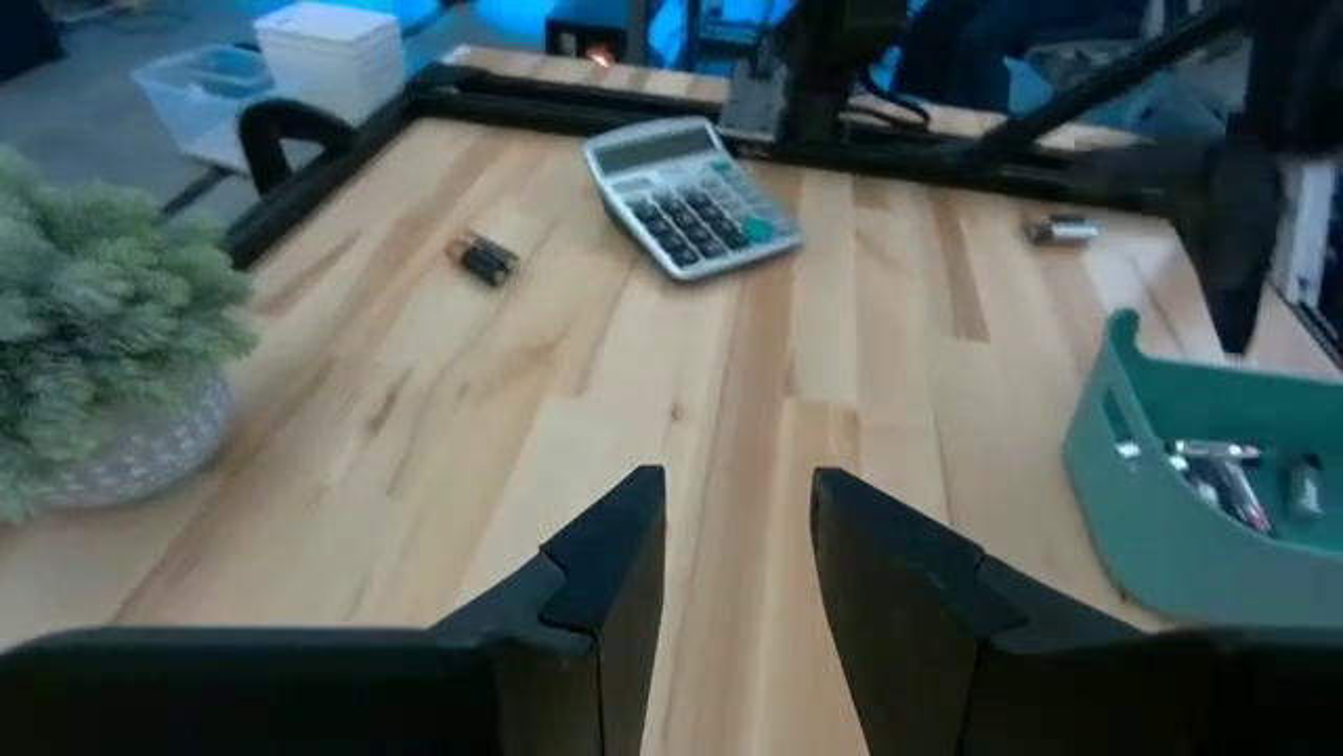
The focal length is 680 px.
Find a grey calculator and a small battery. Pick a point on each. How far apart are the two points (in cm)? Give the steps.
Grey calculator: at (683, 198), depth ~ 51.5 cm
Small battery: at (1064, 229), depth ~ 53.4 cm
Gap across the image ~ 30.3 cm
Depth gap = 53.4 - 51.5 = 1.9 cm
Distance = sqrt(gap across the image**2 + depth gap**2) = sqrt(30.3**2 + 1.9**2) = 30.4 cm
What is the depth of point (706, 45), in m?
2.738
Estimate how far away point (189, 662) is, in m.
0.036
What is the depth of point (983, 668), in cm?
5.7
